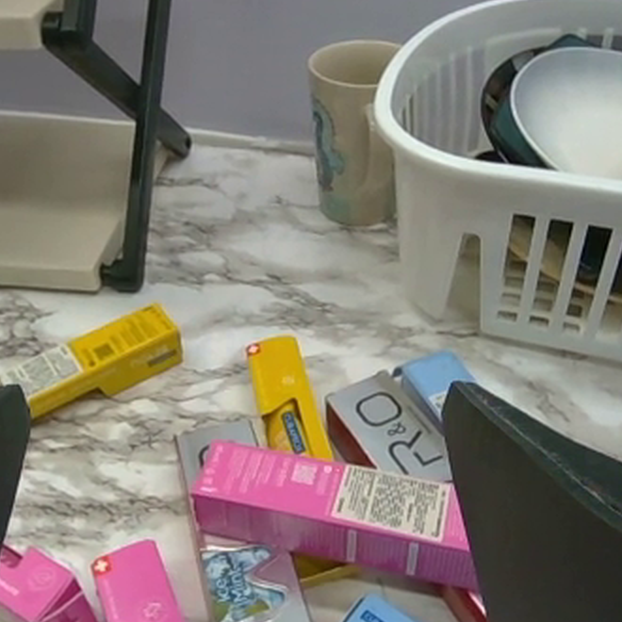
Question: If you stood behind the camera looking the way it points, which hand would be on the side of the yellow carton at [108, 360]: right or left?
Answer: Left.

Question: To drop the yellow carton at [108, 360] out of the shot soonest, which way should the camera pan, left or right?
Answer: Right.

